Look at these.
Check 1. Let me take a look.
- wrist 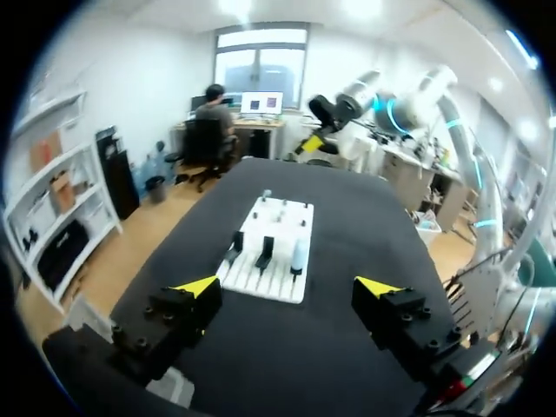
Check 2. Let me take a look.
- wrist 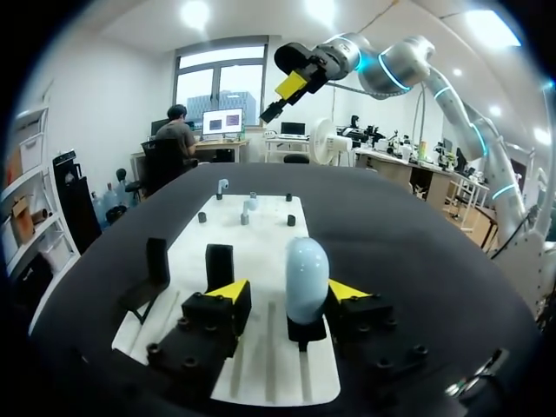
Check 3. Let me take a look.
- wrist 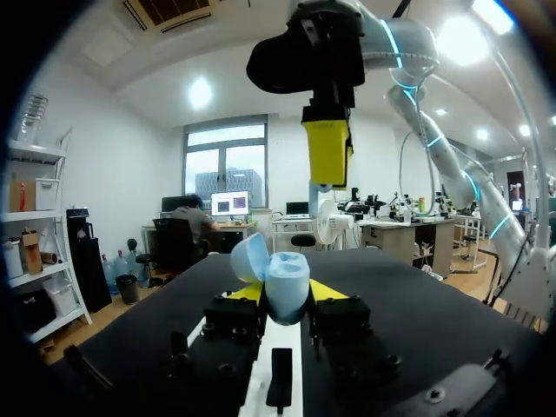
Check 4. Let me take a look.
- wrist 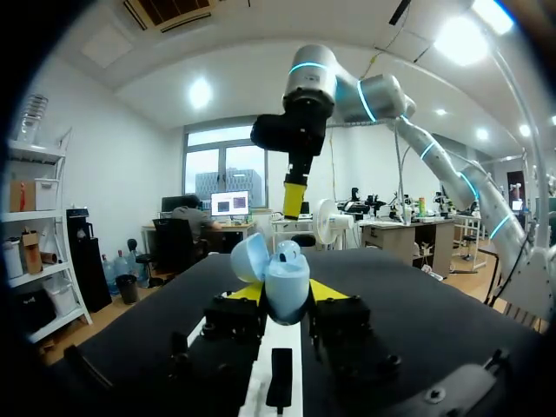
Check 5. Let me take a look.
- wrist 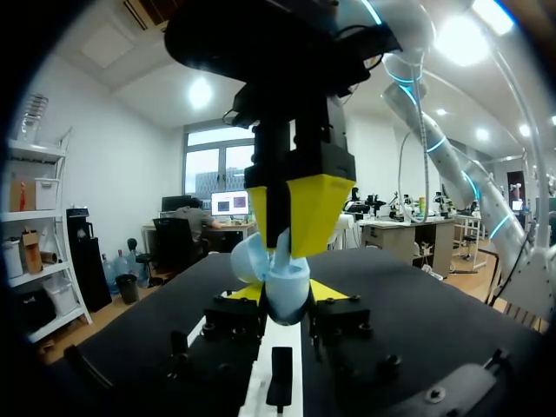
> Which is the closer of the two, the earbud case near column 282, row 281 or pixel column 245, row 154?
The earbud case near column 282, row 281.
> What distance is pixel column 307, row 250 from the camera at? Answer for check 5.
7.8 cm.
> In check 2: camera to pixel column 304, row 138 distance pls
209.0 cm.
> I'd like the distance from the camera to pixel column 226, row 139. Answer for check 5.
288.3 cm.
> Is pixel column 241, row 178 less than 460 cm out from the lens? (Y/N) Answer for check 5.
Y.
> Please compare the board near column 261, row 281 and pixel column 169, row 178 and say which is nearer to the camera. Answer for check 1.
The board near column 261, row 281.
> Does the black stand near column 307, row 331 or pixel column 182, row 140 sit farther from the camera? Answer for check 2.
Pixel column 182, row 140.
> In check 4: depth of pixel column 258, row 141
26.9 cm.
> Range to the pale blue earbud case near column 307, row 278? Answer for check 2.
8.8 cm.
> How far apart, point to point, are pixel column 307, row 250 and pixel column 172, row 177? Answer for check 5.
337.3 cm.
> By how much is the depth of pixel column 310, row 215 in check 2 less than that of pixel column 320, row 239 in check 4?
94.0 cm.
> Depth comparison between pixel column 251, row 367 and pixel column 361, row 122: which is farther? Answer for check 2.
Pixel column 361, row 122.
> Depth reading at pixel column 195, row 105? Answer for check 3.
211.0 cm.
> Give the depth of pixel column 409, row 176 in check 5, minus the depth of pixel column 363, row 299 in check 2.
257.4 cm.
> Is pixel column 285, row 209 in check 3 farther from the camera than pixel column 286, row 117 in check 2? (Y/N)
Y.
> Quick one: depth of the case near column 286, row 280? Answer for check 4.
9.1 cm.
